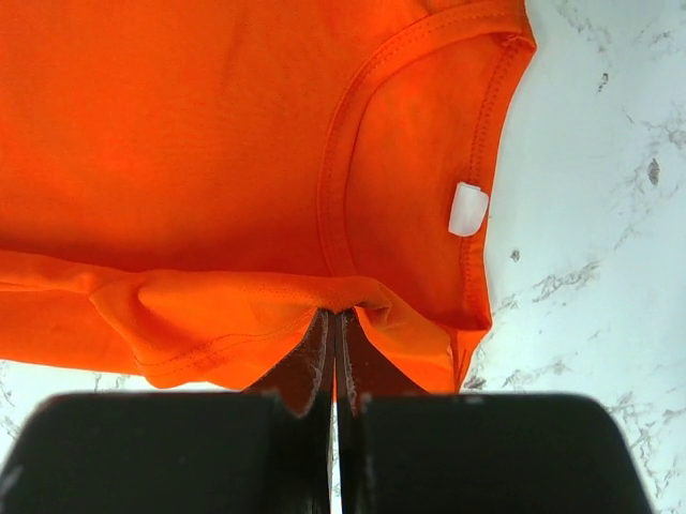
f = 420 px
Operator: From the spot at (112,451), how far is the spot at (87,321), in inches? No need to be exact.
Robot: roughly 10 inches
Operator: Please tell me the depth of the spot at (152,216) as seen from the camera. In inches, please. No need to be exact.
Robot: Around 9 inches.
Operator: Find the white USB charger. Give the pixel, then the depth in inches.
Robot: I can't find the white USB charger in this picture.
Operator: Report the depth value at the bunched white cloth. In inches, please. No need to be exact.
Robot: I don't see the bunched white cloth anywhere in the frame.
Operator: Can you tell how far the small white tag is from the camera, in inches? No need to be exact.
Robot: Roughly 8 inches from the viewpoint.
